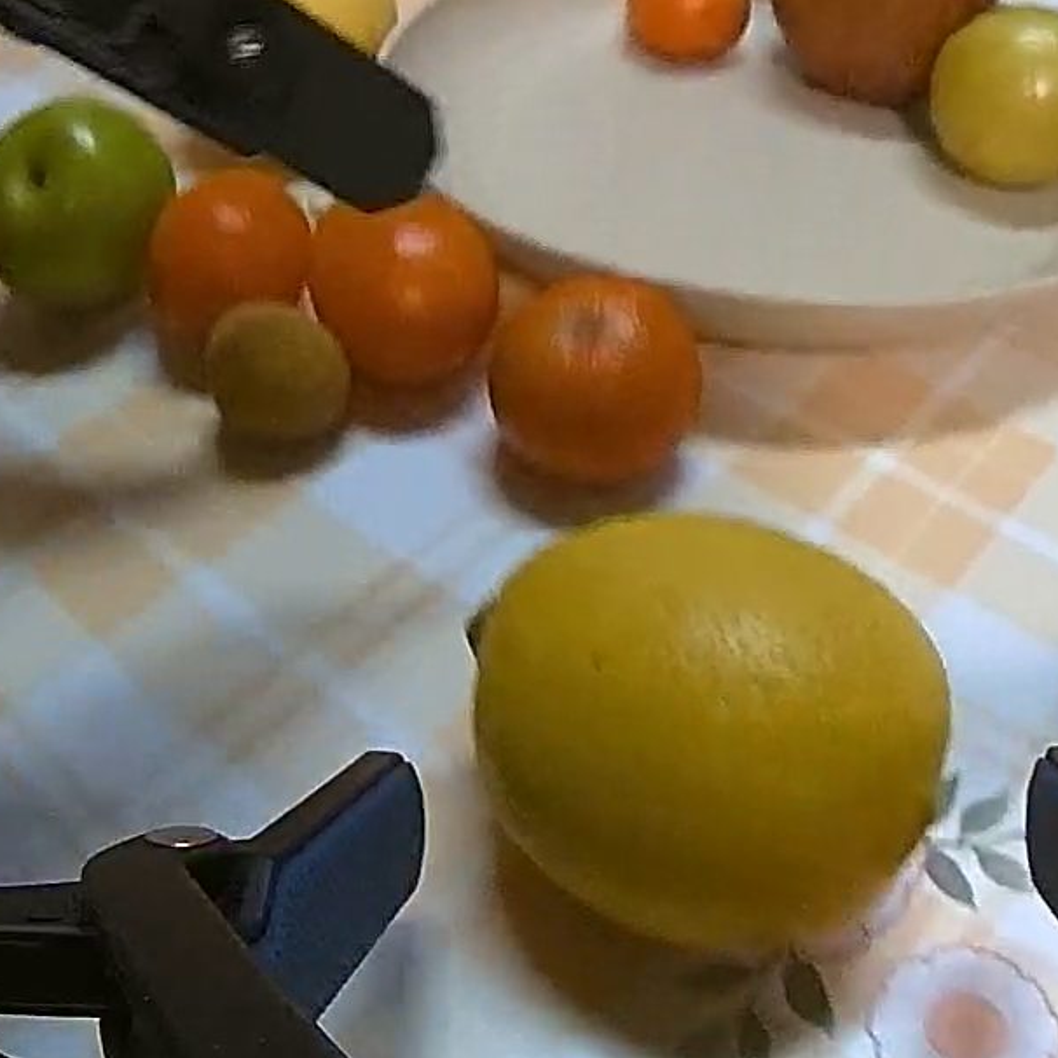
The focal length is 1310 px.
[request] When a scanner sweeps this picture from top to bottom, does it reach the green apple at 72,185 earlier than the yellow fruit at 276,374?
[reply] yes
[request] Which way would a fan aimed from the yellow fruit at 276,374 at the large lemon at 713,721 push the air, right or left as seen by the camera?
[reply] right
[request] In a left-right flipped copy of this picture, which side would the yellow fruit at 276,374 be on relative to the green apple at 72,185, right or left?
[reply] left
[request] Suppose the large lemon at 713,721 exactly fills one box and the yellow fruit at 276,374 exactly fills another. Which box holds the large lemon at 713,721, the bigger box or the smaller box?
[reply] the bigger box
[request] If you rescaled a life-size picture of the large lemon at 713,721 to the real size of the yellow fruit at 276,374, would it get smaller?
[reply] yes
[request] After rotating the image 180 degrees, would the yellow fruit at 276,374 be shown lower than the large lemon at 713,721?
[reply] yes
